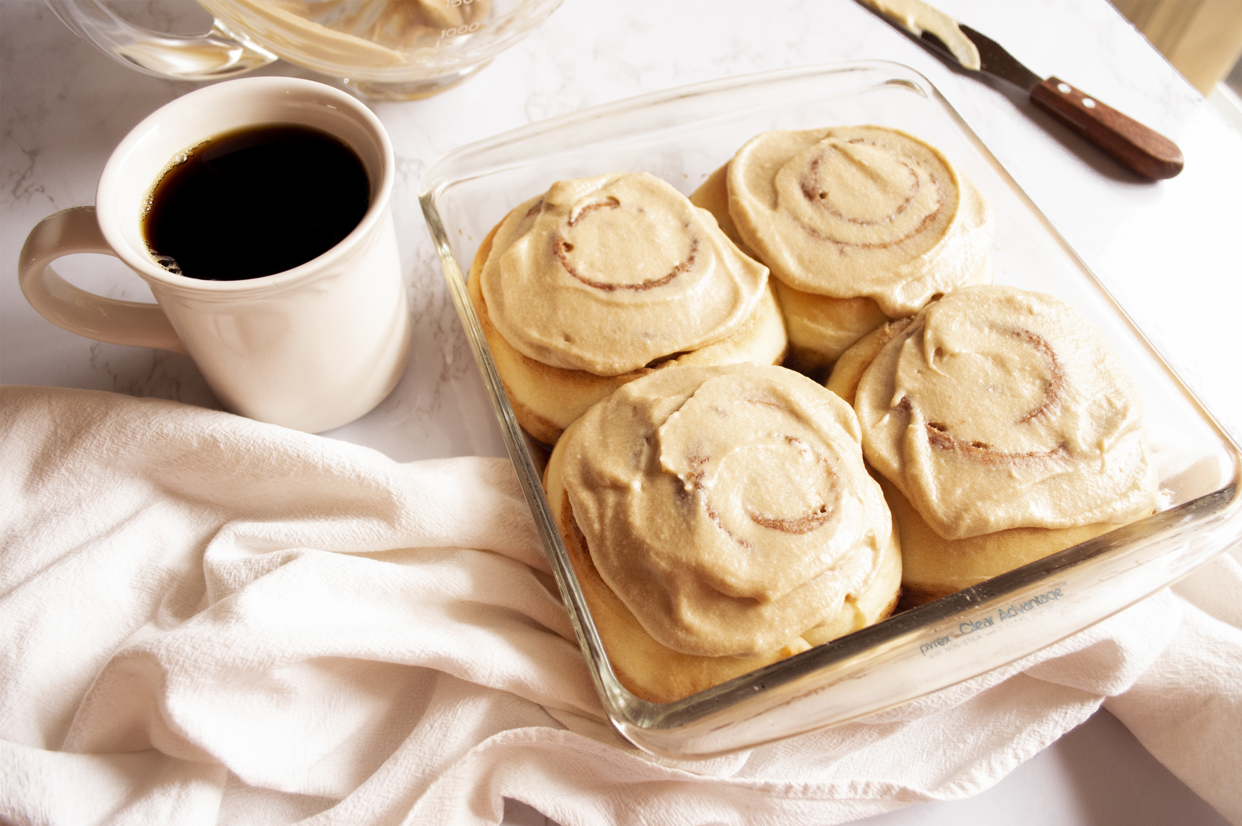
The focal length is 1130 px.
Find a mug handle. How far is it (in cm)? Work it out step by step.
Location: (81, 301)
Opposite edges: (30, 233), (188, 354)
Size in the image = sqrt((188 - 30)^2 + (354 - 233)^2) = 199 px
True size: about 5.7 cm
Depth = focal length * true size / size in the image = 1130 * 5.7 / 199 = 32.4 cm
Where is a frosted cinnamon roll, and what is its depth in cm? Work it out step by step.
Location: (719, 523)
Opposite edges: (548, 496), (898, 553)
Size in the image = sqrt((898 - 548)^2 + (553 - 496)^2) = 355 px
True size: about 9.8 cm
Depth = focal length * true size / size in the image = 1130 * 9.8 / 355 = 31.2 cm
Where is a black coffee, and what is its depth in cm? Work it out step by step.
Location: (255, 202)
Opposite edges: (143, 235), (364, 170)
Size in the image = sqrt((364 - 143)^2 + (235 - 170)^2) = 230 px
True size: about 6.7 cm
Depth = focal length * true size / size in the image = 1130 * 6.7 / 230 = 32.9 cm
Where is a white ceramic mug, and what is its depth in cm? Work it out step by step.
Location: (246, 323)
Opposite edges: (97, 193), (406, 353)
Size in the image = sqrt((406 - 97)^2 + (353 - 193)^2) = 348 px
True size: about 10.0 cm
Depth = focal length * true size / size in the image = 1130 * 10.0 / 348 = 32.5 cm
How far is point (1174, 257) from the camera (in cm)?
44.0
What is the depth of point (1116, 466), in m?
0.327
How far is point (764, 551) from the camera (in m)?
0.305
